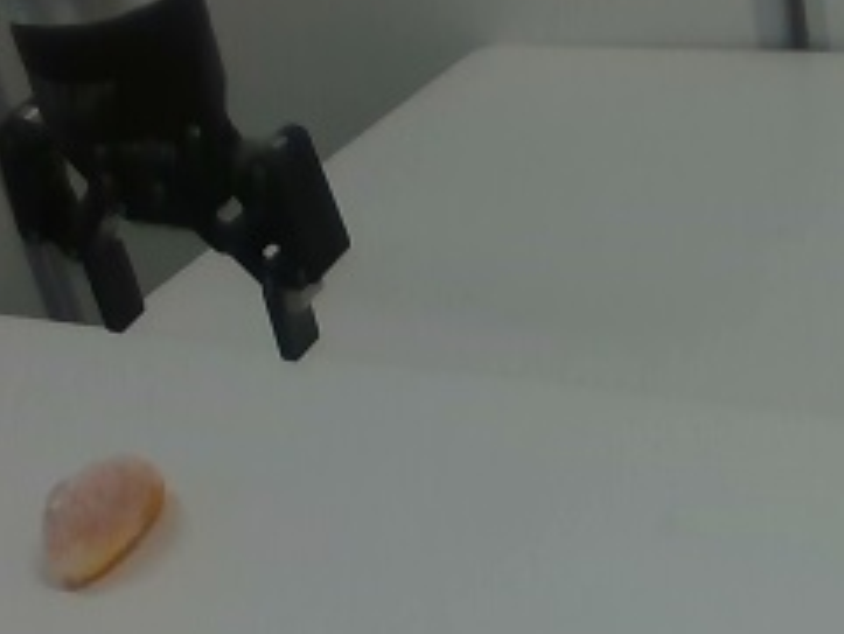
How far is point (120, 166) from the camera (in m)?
0.867
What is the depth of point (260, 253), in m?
0.867
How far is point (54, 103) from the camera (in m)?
0.824
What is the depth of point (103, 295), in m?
0.925
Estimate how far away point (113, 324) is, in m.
0.935
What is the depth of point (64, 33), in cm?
81.9
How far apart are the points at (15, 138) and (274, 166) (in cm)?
12.7
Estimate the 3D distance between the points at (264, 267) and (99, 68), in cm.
10.7
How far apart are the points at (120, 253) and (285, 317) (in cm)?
9.5
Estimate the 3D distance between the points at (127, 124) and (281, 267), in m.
0.087
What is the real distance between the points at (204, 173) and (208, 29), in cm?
5.6
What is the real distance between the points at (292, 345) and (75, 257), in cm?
10.4
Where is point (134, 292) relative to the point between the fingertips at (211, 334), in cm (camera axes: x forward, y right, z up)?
1.6, -3.7, 2.0
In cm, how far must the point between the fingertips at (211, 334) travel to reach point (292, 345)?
5.1
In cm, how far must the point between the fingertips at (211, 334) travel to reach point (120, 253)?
5.4
